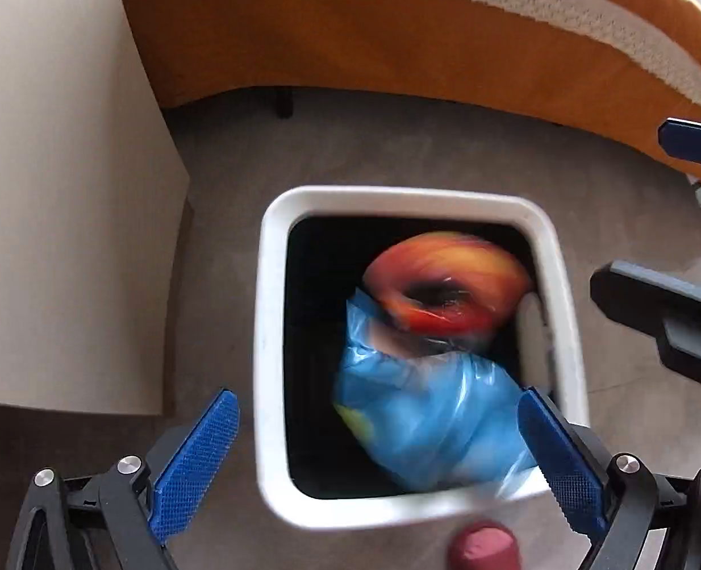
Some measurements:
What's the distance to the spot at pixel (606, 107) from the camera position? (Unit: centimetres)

45.2 centimetres.

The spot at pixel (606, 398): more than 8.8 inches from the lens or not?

Yes.

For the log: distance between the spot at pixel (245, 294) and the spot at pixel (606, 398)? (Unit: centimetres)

64.5 centimetres.

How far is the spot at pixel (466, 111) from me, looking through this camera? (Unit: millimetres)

684 millimetres.

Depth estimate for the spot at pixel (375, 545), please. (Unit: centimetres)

38.4 centimetres.

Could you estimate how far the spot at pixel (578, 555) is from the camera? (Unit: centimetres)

37.2 centimetres.

